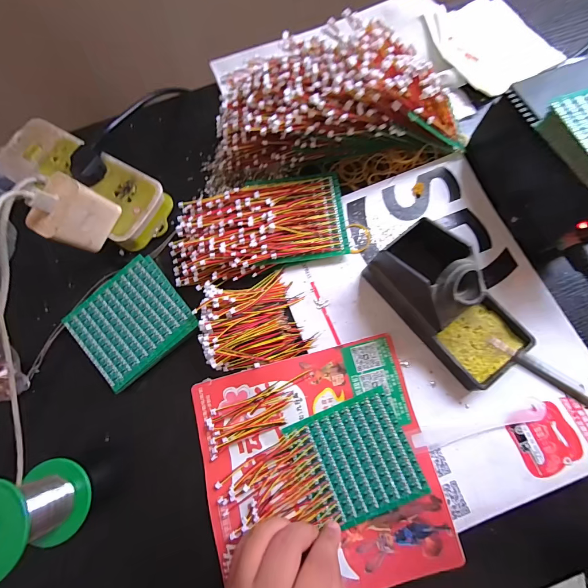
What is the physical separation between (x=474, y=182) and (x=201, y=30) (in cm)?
79.7

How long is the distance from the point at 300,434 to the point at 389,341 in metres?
0.119

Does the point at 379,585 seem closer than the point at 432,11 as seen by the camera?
Yes

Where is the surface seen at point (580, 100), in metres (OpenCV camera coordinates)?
(0.221, -0.149, 0.252)

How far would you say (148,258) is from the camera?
33.5 centimetres

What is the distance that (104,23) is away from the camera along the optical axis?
27.45 inches

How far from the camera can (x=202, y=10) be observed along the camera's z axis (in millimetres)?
774

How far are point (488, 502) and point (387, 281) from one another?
0.207 m

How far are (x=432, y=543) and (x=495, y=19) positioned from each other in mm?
570

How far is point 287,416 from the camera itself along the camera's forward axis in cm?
29.9

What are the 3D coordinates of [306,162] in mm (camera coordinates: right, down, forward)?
(15, -148, 366)

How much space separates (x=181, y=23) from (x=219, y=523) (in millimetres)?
992

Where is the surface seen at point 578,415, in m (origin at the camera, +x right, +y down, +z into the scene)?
(0.255, 0.109, 0.292)

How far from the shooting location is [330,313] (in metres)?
0.326

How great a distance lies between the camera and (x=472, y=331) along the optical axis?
30.0cm

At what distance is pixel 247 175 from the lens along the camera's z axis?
365mm

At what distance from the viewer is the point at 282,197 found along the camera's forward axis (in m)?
0.337

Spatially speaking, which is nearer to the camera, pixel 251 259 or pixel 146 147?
pixel 251 259

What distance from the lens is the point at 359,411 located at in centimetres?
29.4

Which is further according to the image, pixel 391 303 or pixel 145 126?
pixel 145 126

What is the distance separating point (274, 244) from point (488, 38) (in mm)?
359
